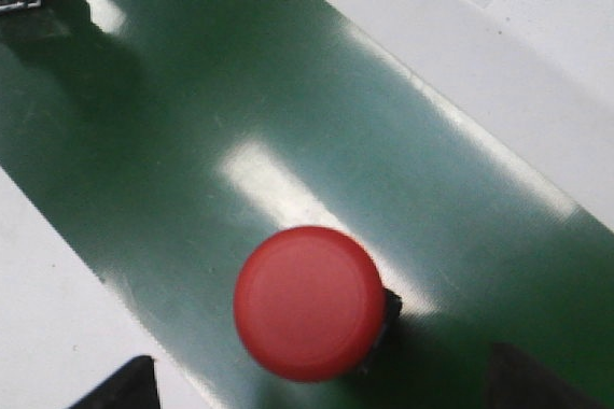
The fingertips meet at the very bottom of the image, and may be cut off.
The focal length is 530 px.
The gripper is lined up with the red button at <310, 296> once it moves 0.005 metres to the left and 0.012 metres up.
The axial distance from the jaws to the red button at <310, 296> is 0.022 metres.
